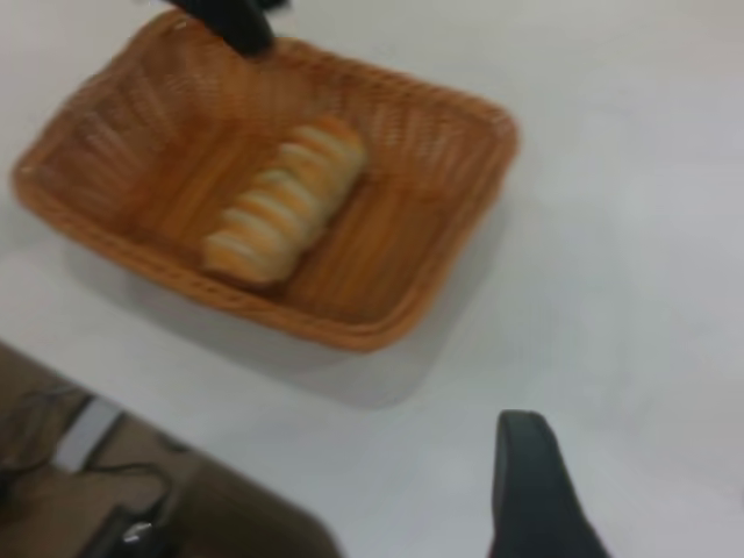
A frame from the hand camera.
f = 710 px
What's the physical length of the bread @ x=285, y=204, in centimeters?
Looks like 13.5 cm.
What's the 3D distance the bread @ x=285, y=204 to the basket @ x=453, y=174, in centimeters?
Roughly 12.3 cm.
Does the bread @ x=285, y=204 measure less than 9.3 cm from side to side? Reply YES or NO.
YES
How much distance separates the camera from the basket @ x=453, y=174, in centimeters?
Roughly 50.2 cm from the viewpoint.
